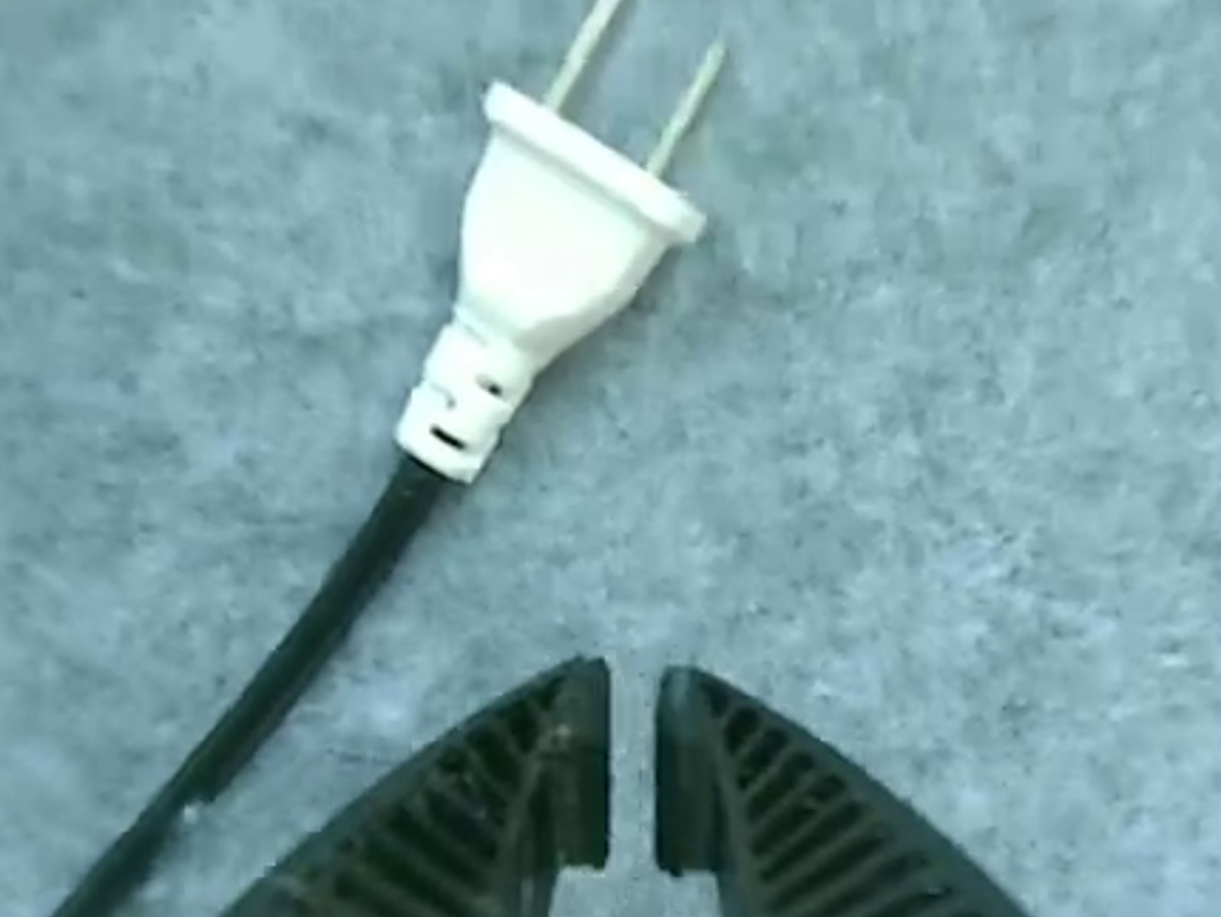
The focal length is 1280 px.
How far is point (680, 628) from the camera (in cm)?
14.6
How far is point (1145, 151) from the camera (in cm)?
14.6
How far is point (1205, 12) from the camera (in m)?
0.145
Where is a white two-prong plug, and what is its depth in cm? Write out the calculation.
Position in the image: (566, 225)
Endpoints: (463, 213), (655, 263)
Apparent span = √((655 − 463)² + (263 − 213)²) = 198 px
Actual span ≈ 2.1 cm
Distance = focal length × actual span / apparent span = 1280 × 2.1 / 198 = 13.6 cm
